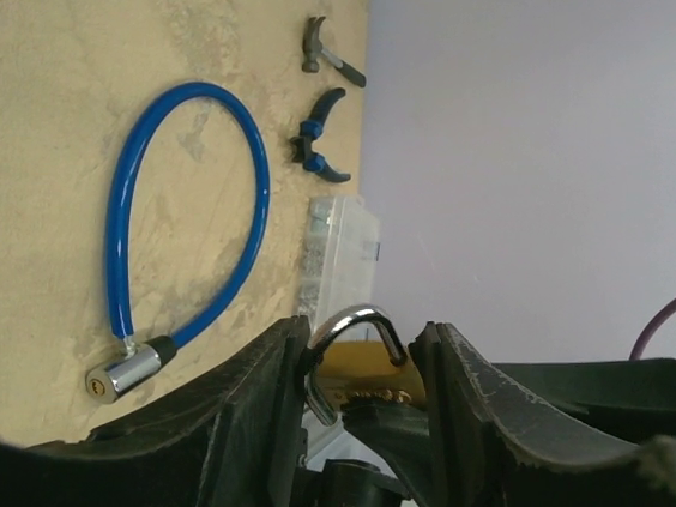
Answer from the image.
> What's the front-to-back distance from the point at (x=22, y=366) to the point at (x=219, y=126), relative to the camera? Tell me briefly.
The range offset of the point at (x=219, y=126) beyond the point at (x=22, y=366) is 0.142 meters.
